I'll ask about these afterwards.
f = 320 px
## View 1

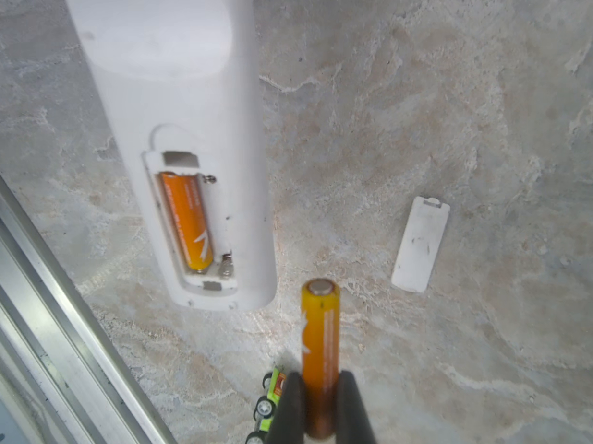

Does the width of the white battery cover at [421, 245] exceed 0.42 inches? yes
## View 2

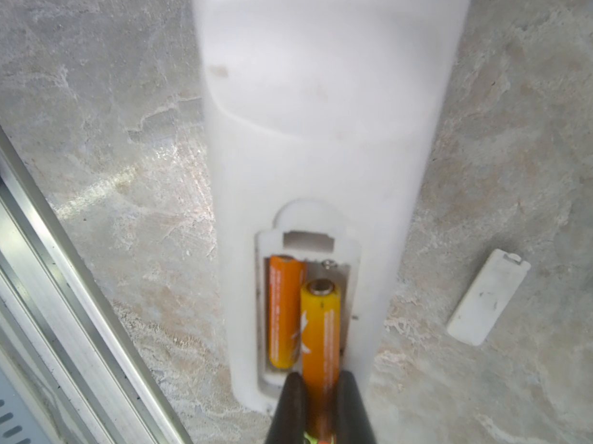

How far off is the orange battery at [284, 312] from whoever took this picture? 3.5 inches
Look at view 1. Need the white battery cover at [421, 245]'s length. 2.5 inches
